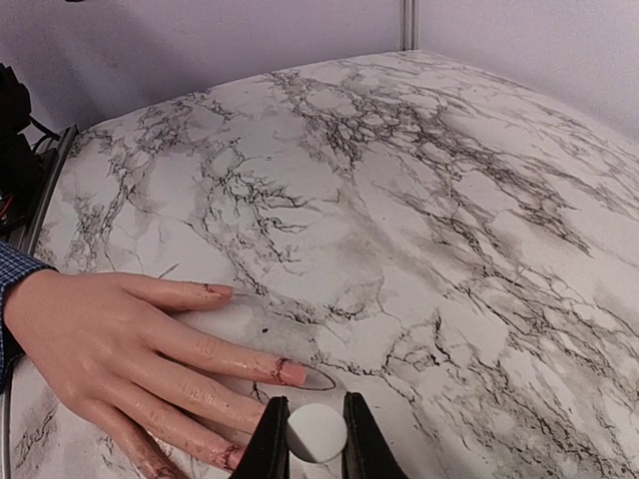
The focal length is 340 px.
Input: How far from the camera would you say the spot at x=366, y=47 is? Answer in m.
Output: Approximately 0.679 m.
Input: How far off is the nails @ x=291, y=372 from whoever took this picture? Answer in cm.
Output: Approximately 13.6 cm.
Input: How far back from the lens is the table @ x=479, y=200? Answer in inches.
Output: Approximately 9.5 in.
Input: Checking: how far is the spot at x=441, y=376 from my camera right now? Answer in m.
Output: Approximately 0.144 m.
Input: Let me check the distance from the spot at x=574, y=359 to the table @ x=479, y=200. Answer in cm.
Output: Approximately 14.1 cm.
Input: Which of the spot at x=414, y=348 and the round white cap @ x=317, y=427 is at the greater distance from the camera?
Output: The spot at x=414, y=348.
